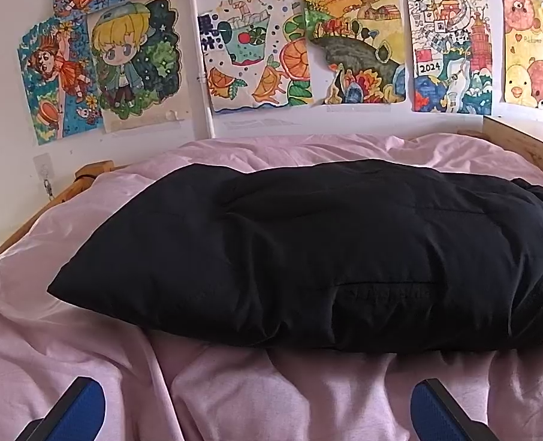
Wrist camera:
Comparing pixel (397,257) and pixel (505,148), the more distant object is pixel (505,148).
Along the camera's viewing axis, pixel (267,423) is 0.209 m out.
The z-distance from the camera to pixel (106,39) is 0.842 m.
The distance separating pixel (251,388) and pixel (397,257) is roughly 0.127 m.
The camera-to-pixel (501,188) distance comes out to 0.291 m.
